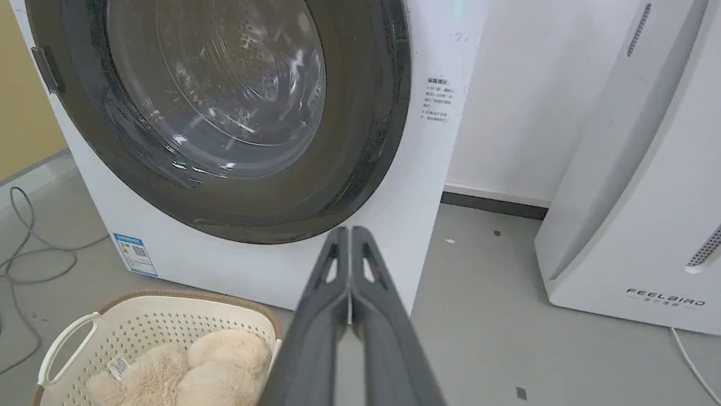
**From the camera's point of view, is the surface at (172, 38) or the door at (373, 108) farther away?**
the surface at (172, 38)

**What distance is there between the surface at (249, 65) and the surface at (172, 38)?**
4.3 inches

**Estimate the camera's range to the surface at (249, 65).**
18.1 inches

**How far from the surface at (583, 251) is the door at (373, 108)?**
21.1 inches

**In this image, which is closer: the surface at (302, 322) or the surface at (146, 155)?**
the surface at (302, 322)

**Any idea how far the surface at (226, 396) is from the surface at (302, 322)?**
18.7 inches

**From the camera's point of view, is the surface at (583, 251) or the surface at (226, 396) farther away?**
the surface at (583, 251)

